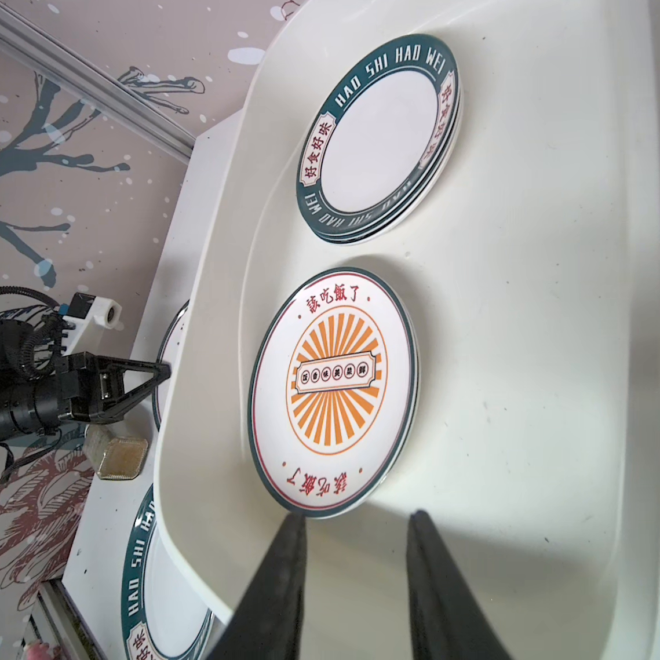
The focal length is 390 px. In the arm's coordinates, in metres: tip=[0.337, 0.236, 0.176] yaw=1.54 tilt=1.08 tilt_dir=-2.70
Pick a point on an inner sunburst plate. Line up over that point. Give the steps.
Inner sunburst plate: pixel (336, 368)
Going straight down, the gripper lands at: (552, 521)
Error right in the picture ≈ -0.140 m
Error up in the picture ≈ 0.099 m
Picture right, in the arm's axes = (cos(yaw), sin(yaw)) = (cos(1.54), sin(1.54)) = (0.031, 1.000)
Picture up, in the arm's axes = (-sin(yaw), cos(yaw)) = (-1.000, 0.031)
Move = error right · picture right + error up · picture up = -0.140 · (0.031, 1.000) + 0.099 · (-1.000, 0.031) = (-0.103, -0.137) m
Target = tip + move = (0.337, 0.236) + (-0.103, -0.137) = (0.234, 0.099) m
Distance to move = √((-0.103)² + (-0.137)²) = 0.171 m
Lined up already (within 0.02 m)? 0.171 ≥ 0.02, so no
